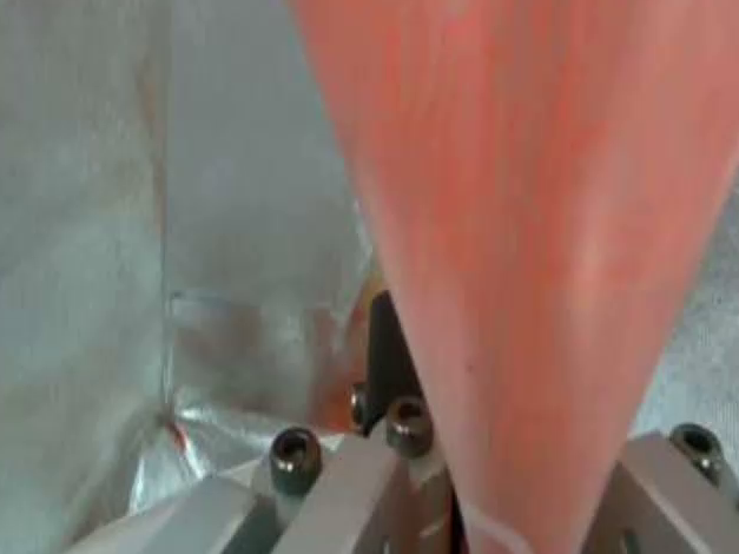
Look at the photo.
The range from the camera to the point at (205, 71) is 20 centimeters.
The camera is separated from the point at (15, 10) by 15 centimeters.
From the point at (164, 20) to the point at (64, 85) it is 3 centimeters.
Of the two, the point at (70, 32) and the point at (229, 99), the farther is the point at (229, 99).
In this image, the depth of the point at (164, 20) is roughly 19 centimeters.
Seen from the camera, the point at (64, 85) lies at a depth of 17 centimeters.
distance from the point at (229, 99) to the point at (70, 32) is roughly 5 centimeters
